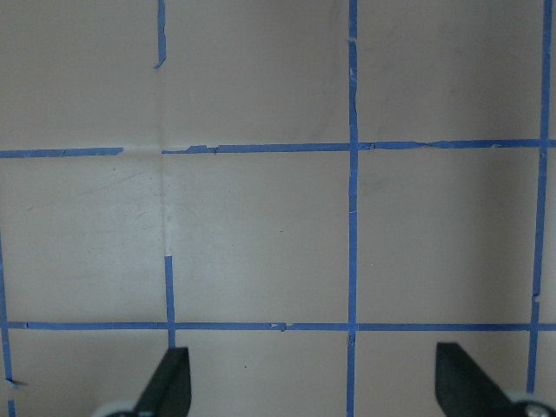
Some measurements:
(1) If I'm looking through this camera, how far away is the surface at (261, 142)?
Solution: 20.7 inches
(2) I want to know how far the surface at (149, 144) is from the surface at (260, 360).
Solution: 12.8 inches
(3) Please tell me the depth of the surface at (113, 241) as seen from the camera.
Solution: 21.5 inches
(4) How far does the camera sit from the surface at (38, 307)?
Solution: 22.1 inches
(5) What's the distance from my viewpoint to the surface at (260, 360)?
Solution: 21.7 inches
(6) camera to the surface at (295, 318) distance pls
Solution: 21.4 inches
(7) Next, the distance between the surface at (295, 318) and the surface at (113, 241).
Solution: 10.5 inches
